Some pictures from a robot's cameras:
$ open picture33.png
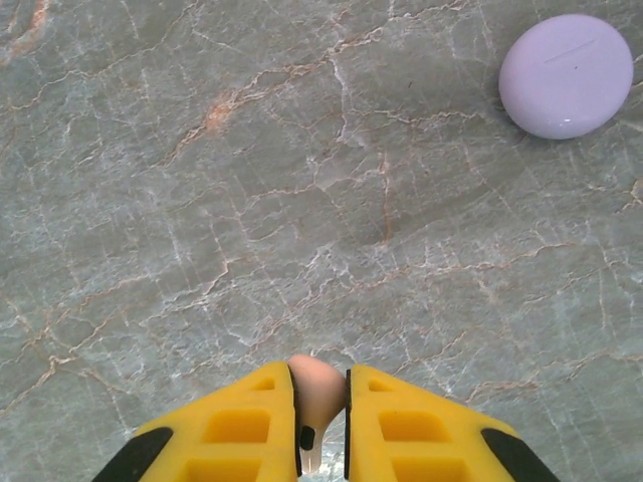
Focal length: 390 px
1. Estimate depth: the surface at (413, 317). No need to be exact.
180mm
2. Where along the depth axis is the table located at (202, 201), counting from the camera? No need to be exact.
193mm
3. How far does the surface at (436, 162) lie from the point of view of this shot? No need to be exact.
180mm
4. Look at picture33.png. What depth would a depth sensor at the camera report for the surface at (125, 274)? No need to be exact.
197mm
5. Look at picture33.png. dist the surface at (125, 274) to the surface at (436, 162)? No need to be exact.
162mm
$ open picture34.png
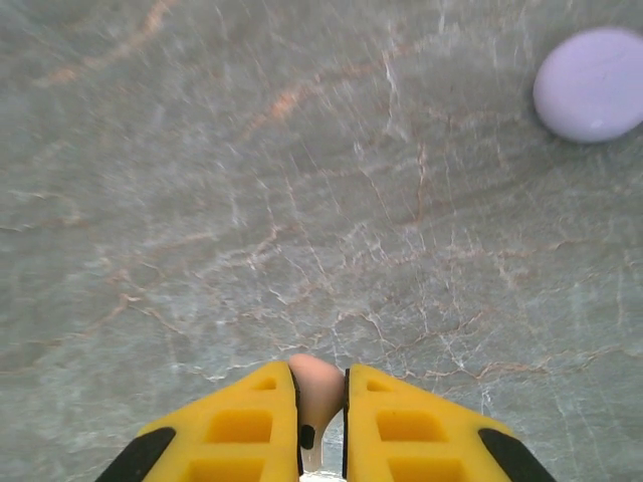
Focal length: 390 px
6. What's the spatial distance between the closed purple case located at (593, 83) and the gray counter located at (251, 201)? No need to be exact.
175mm
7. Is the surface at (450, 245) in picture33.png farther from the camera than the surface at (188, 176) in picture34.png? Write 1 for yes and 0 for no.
0
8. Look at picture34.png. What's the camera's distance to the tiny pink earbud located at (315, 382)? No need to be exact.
88mm
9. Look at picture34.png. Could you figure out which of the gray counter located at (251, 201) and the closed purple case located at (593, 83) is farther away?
The gray counter
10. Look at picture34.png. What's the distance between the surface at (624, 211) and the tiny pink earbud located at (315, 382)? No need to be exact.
174mm
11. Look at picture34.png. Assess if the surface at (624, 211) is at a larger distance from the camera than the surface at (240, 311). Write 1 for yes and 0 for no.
0
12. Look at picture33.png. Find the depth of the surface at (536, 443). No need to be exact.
173mm
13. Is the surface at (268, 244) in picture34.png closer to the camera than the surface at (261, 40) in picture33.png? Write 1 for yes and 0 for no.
0
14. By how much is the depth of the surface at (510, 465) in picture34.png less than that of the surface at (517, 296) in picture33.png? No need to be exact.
121mm
